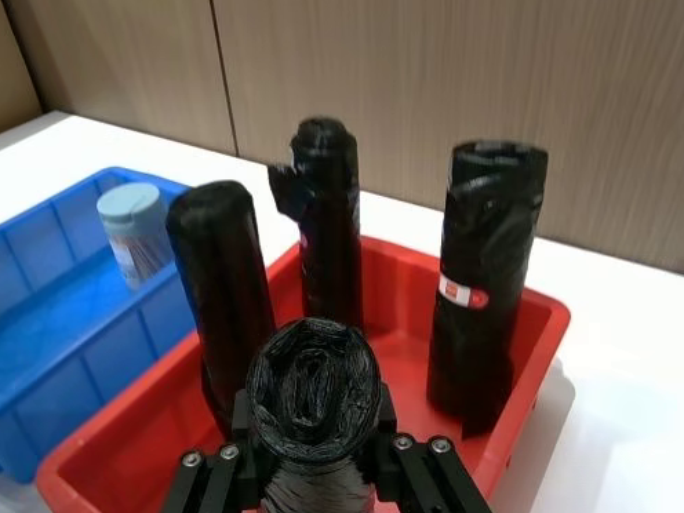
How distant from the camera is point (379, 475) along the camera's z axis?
14.2 centimetres

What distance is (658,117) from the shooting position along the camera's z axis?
1.288 feet

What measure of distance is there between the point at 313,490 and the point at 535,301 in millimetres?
223

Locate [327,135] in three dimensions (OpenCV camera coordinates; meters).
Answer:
(-0.008, -0.068, 0.304)

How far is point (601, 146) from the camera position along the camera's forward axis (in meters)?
0.424

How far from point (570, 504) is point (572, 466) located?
0.074 ft

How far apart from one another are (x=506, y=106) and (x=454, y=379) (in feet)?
0.783

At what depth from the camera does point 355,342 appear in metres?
0.148

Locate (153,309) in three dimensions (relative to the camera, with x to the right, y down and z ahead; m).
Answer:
(-0.125, 0.035, 0.354)

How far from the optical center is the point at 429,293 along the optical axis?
14.14 inches

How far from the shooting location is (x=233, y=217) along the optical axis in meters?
0.239

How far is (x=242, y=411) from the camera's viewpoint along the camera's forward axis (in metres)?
0.149

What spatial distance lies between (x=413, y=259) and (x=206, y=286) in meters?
0.152

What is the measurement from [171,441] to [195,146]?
0.451m

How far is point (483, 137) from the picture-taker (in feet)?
1.536

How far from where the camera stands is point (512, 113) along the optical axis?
1.458ft

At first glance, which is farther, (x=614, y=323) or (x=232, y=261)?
(x=614, y=323)

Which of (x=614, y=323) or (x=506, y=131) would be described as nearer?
(x=614, y=323)

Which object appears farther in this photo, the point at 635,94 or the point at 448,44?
the point at 448,44

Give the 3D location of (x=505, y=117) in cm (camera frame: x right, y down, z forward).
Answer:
(13.3, -11.3, 44.9)

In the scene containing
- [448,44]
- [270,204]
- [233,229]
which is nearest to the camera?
[233,229]

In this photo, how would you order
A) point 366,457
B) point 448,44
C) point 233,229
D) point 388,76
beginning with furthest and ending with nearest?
point 388,76 > point 448,44 > point 233,229 > point 366,457

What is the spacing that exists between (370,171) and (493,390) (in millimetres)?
290
